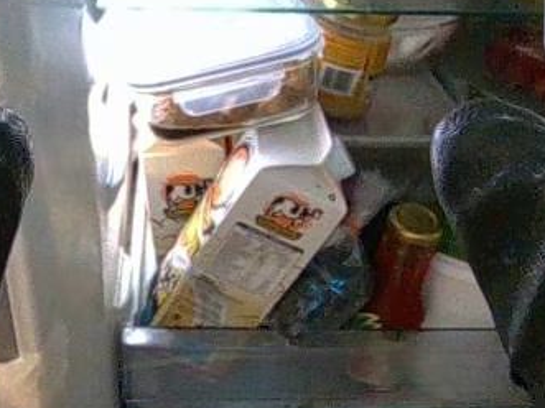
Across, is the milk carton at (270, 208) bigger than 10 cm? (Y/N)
N
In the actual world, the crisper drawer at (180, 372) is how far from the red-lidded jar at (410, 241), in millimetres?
194 mm
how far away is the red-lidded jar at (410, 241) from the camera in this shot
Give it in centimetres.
45.9 cm
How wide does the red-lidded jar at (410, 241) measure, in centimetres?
3.6 cm
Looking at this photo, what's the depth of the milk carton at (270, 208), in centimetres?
43.4 cm
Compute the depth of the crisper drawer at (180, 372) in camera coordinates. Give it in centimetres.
49.4 cm
